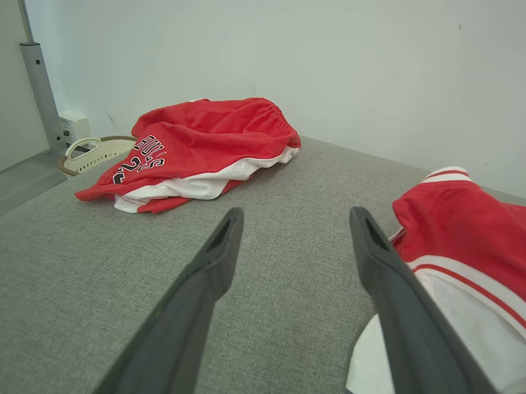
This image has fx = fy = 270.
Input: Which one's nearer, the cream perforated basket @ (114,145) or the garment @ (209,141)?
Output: The garment.
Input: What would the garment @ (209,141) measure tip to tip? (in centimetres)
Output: 21.9 centimetres.
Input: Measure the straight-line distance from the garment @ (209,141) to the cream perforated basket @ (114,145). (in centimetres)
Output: 61.4 centimetres.
